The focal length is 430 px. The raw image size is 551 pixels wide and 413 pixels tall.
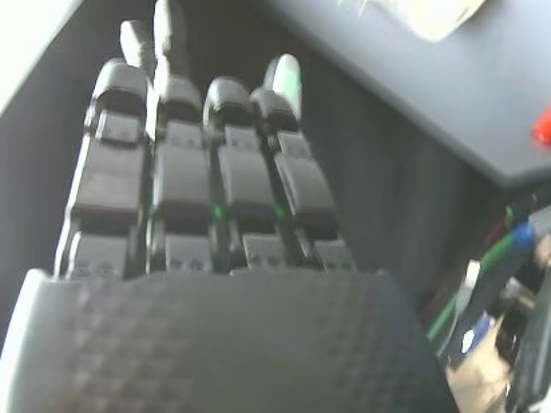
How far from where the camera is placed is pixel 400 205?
2.903 ft

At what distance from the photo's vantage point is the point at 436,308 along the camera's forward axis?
89.4 centimetres

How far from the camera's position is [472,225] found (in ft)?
2.925

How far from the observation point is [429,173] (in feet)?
2.923
